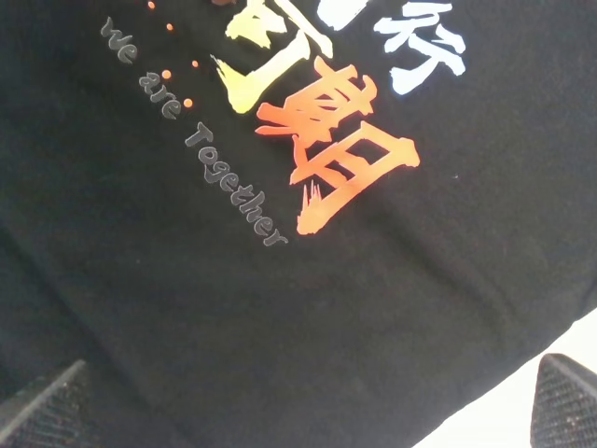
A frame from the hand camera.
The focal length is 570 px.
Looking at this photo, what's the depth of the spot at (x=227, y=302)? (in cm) It's 26.8 cm away.
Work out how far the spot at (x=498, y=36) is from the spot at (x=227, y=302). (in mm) I'd say 180 mm.
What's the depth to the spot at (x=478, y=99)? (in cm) Estimated at 27.1 cm.
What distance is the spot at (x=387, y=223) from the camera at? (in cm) It's roughly 27.1 cm from the lens.
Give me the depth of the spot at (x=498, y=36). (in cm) It's roughly 27.1 cm from the lens.
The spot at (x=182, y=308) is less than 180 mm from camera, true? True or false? False
